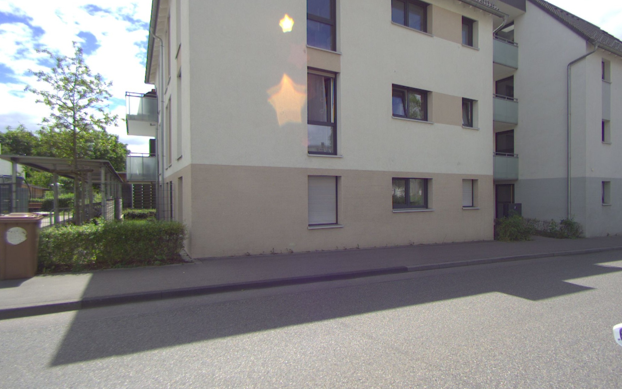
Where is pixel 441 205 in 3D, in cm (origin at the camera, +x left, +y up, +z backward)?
(-452, -35, -1148)

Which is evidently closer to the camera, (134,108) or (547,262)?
(547,262)

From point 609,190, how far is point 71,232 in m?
22.1

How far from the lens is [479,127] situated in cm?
1242

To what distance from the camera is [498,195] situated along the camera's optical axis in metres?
20.9

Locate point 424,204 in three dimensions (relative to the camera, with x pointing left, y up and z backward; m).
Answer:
(-3.88, -0.31, -11.32)

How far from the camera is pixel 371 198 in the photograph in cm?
1002

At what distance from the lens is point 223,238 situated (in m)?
7.84

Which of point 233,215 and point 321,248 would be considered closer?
point 233,215

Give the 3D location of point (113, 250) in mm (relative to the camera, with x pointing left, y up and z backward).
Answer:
(4008, -1091, -6666)

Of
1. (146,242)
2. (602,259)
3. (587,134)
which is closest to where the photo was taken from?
(146,242)

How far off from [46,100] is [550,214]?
2014 cm

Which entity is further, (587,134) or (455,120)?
(587,134)

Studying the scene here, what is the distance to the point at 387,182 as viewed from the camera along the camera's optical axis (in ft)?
33.8

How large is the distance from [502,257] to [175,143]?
9719 mm

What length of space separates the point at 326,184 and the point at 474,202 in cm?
643

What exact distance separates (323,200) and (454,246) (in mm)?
4213

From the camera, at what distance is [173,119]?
31.4ft

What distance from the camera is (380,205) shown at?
1016 cm

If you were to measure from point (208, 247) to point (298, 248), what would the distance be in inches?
92.1

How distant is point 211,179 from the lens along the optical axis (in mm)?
7725

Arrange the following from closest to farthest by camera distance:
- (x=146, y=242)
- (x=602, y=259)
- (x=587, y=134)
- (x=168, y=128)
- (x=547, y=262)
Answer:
(x=146, y=242)
(x=547, y=262)
(x=602, y=259)
(x=168, y=128)
(x=587, y=134)

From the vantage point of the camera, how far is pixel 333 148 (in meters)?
9.56
